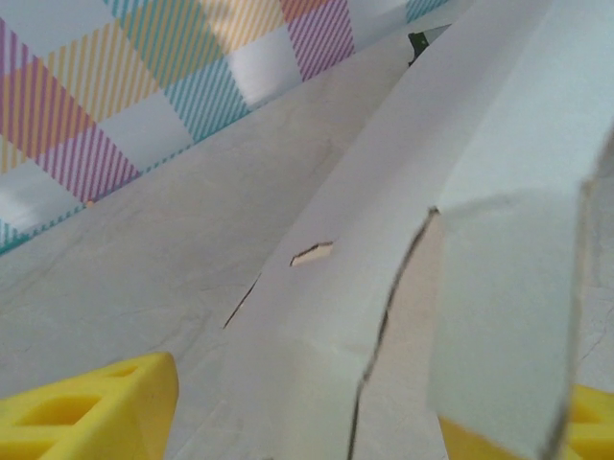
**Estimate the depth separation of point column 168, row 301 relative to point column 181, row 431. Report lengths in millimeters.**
by 71 millimetres

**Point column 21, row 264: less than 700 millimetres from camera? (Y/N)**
Y

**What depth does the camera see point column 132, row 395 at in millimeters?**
I'd estimate 71 millimetres.

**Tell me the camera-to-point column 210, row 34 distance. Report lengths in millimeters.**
Roughly 439 millimetres from the viewpoint.

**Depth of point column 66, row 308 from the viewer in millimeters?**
About 415 millimetres.

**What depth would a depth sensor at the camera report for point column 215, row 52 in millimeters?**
It's about 455 millimetres away.

